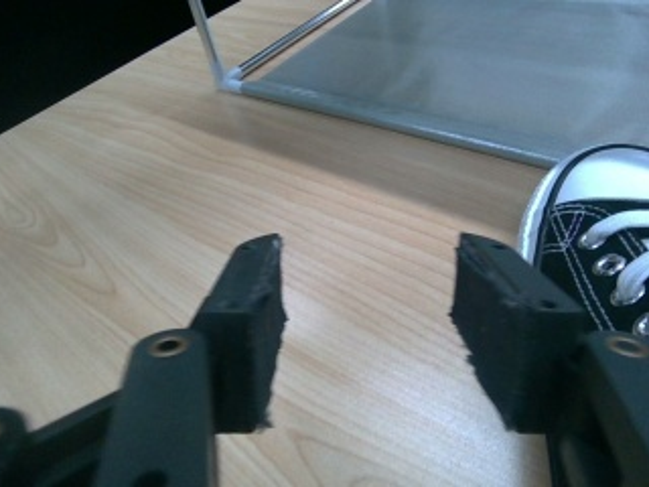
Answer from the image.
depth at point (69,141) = 40.0 cm
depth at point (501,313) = 7.6 cm
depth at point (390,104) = 33.1 cm
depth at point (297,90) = 37.4 cm
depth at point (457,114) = 30.5 cm
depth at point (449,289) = 21.2 cm
